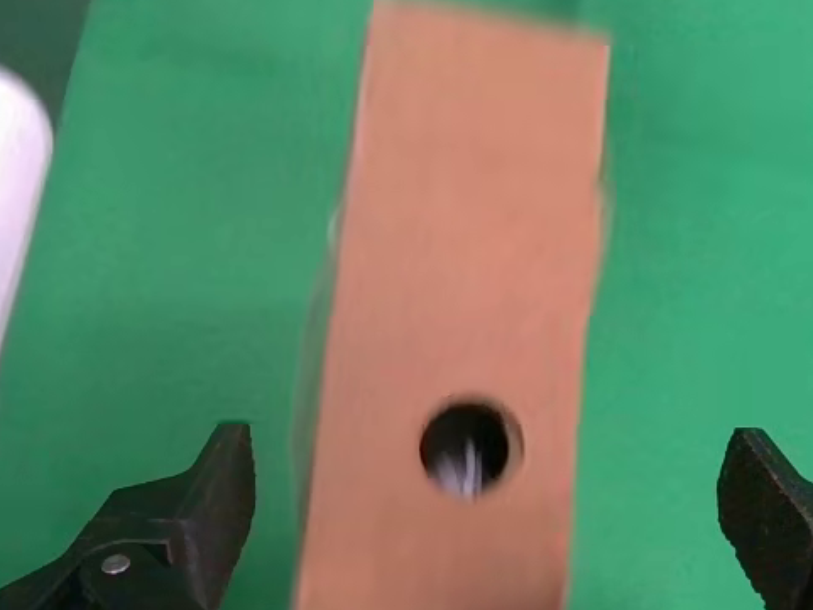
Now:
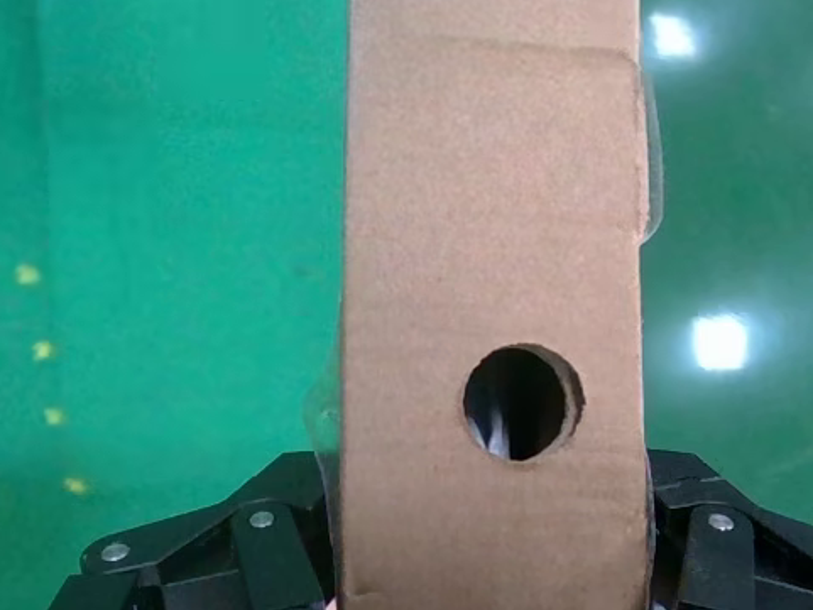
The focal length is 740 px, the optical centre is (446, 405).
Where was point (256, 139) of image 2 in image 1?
[787, 210]
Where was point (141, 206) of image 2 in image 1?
[620, 281]
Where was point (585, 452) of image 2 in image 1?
moved
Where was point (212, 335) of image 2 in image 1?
[676, 474]
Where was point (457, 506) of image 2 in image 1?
moved
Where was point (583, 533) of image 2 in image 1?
moved
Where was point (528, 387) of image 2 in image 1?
moved
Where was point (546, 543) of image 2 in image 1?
moved
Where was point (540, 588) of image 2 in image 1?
moved
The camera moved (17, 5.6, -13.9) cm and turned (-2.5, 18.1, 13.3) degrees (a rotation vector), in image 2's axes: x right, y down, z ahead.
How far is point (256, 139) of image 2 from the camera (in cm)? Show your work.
Match in image 1: (787, 210)
Lens distortion: small
With the camera's turn undone = (787, 210) rotated by (2.5, -18.1, -13.3) degrees = (484, 149)
Parallax in x = 484 - 256 = 228 px
Pixels from centre = 484 - 446 = 38 px
Depth = (focal length * move right - pixels from centre * move ahead) / parallax = (740 * 17 - 38 * (-13.9)) / 228 = (12580 - (-528.2)) / 228 = 13108.2 / 228 = 57.5 cm
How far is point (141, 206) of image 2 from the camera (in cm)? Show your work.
Match in image 1: (620, 281)
Lens distortion: small
With the camera's turn undone = (620, 281) rotated by (2.5, -18.1, -13.3) degrees = (349, 240)
Parallax in x = 349 - 141 = 208 px
Pixels from centre = 349 - 446 = -97 px
Depth = (focal length * move right - pixels from centre * move ahead) / parallax = (740 * 17 - (-97) * (-13.9)) / 208 = (12580 - 1348.3) / 208 = 11231.7 / 208 = 54.0 cm
